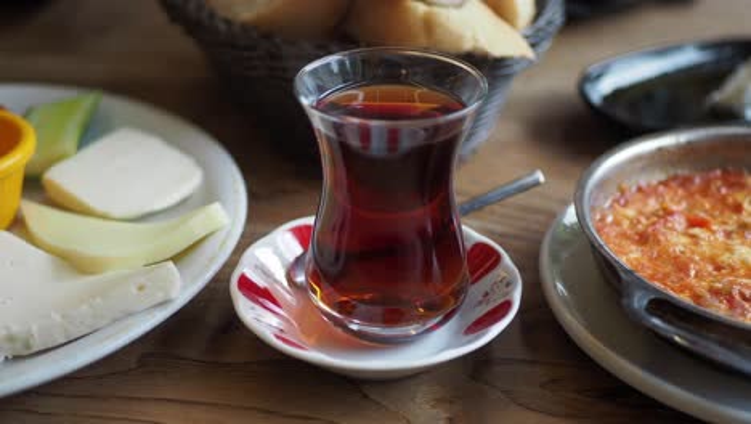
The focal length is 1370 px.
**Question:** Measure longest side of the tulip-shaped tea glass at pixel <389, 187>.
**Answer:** about 10.3 cm

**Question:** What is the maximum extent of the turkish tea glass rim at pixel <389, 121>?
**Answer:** about 6.6 cm

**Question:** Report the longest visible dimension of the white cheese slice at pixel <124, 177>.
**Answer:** about 6.7 cm

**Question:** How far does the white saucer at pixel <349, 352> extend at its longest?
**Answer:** about 10.1 cm

